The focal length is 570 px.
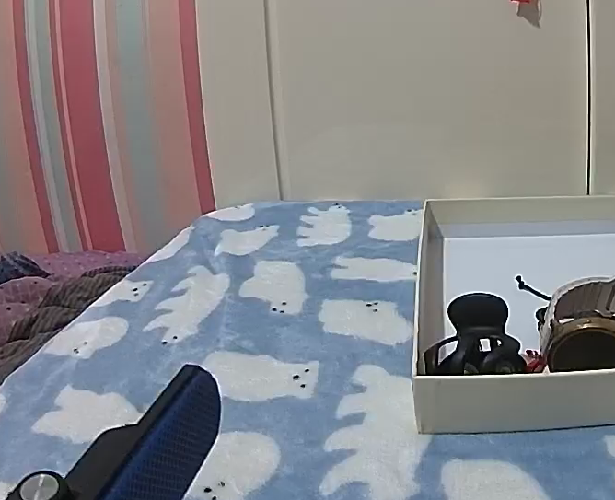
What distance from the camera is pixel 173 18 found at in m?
1.153

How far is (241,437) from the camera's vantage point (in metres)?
0.261

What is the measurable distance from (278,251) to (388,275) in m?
0.106

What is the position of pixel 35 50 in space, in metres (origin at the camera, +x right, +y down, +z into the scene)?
(-0.733, -0.484, 1.292)

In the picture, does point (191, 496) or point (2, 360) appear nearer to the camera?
point (191, 496)

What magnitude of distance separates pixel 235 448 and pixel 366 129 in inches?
14.79

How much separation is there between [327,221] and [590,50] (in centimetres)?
29.5

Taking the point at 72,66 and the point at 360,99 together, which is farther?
the point at 72,66

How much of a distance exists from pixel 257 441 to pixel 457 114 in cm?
38.1

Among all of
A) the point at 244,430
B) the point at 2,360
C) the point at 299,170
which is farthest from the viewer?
the point at 2,360

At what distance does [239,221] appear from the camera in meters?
0.543

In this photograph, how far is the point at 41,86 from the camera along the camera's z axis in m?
1.323

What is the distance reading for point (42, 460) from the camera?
25.0 cm

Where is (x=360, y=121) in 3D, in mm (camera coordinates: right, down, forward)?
(50, -127, 548)

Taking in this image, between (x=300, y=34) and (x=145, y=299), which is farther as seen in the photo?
(x=300, y=34)

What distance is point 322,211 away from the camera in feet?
1.777

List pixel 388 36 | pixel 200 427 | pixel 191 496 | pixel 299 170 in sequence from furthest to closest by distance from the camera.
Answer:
pixel 299 170 > pixel 388 36 > pixel 191 496 > pixel 200 427

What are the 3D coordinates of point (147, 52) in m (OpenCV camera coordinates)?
(-0.379, -0.429, 1.202)

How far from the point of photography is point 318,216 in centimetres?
53.1

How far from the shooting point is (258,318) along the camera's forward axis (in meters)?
0.367

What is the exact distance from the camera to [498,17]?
1.560 feet

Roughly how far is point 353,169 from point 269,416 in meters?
0.342

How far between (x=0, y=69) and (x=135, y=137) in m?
0.504
